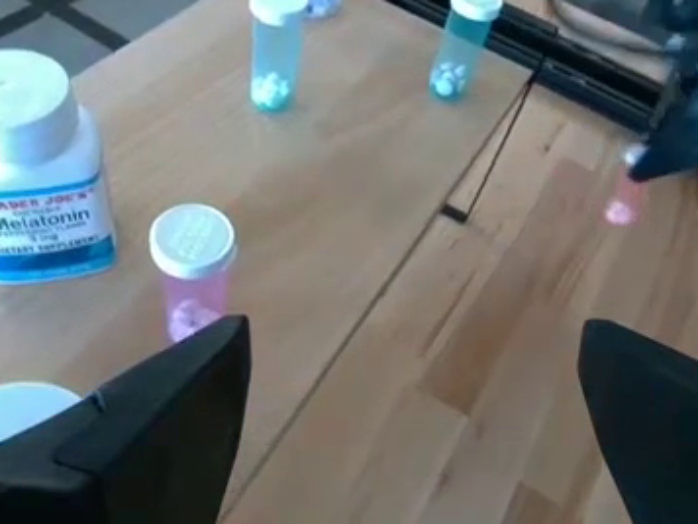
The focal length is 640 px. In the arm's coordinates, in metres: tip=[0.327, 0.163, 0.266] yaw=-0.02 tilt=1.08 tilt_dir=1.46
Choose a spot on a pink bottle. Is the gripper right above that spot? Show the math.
Pink bottle: at (191, 232)
Spot straight below the gripper: below the picture
Gap right in the picture ~ -0.058 m
Gap up in the picture ~ 0.080 m
Picture right, in the arm's axes = (cos(yaw), sin(yaw)) = (cos(-0.02), sin(-0.02)) = (1.000, -0.020)
Picture up, in the arm's axes = (-sin(yaw), cos(yaw)) = (0.020, 1.000)
Move = gap right * picture right + gap up * picture up = -0.058 * (1.000, -0.020) + 0.080 * (0.020, 1.000) = (-0.056, 0.081) m
New position = tip + move = (0.327, 0.163) + (-0.056, 0.081) = (0.271, 0.244) m
Distance to move = sqrt((-0.056)**2 + 0.081**2) = 0.098 m
Lined up (within 0.02 m)? 0.098 >= 0.02, so no
